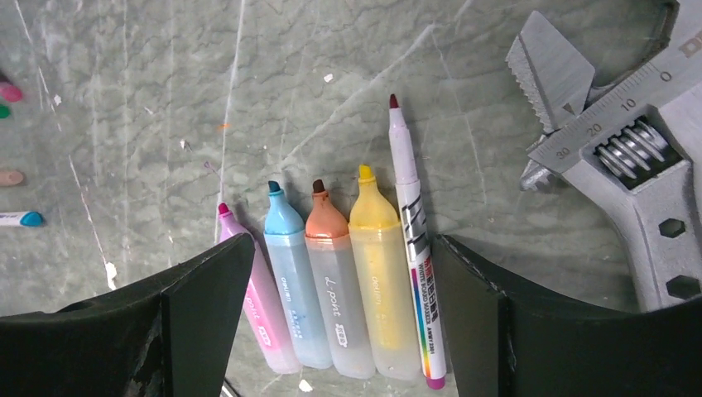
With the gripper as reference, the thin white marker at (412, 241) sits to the right.
